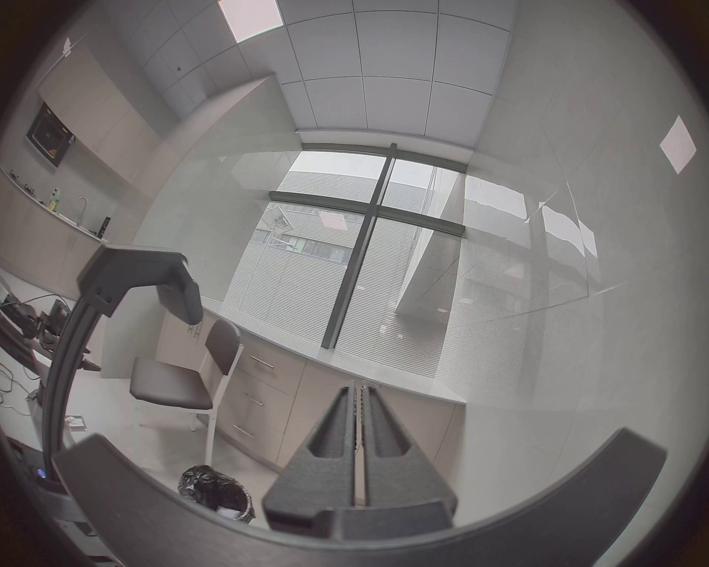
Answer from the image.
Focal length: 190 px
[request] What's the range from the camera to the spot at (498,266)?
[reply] About 0.78 m.
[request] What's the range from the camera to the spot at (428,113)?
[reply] About 1.32 m.
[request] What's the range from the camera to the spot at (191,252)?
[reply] About 1.22 m.
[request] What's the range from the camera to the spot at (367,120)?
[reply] About 1.57 m.
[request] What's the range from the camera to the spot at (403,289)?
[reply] About 1.45 m.
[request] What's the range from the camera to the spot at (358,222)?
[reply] About 1.66 m.
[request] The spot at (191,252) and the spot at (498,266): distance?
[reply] It's about 2.02 m.
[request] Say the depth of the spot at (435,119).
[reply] Its depth is about 1.35 m.
